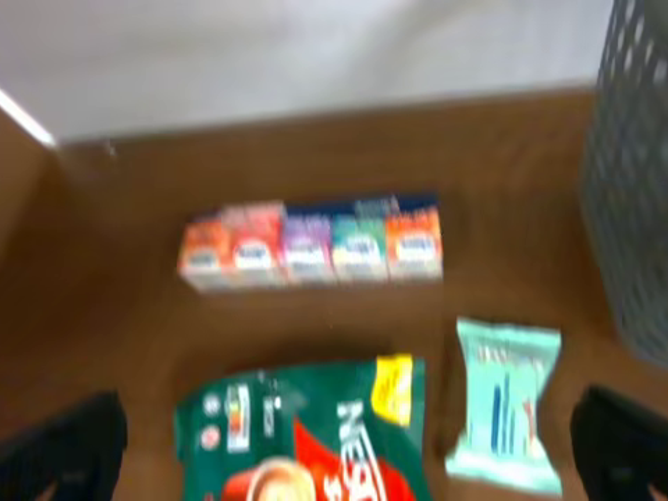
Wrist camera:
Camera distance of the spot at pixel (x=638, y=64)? 26.2 cm
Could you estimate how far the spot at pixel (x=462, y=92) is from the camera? 56.6 cm
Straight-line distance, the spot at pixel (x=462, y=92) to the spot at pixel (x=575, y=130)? 14.4 cm
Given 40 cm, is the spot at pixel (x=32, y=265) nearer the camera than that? No
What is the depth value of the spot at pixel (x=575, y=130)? 50.5 cm
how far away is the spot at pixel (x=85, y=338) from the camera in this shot 51.3 cm
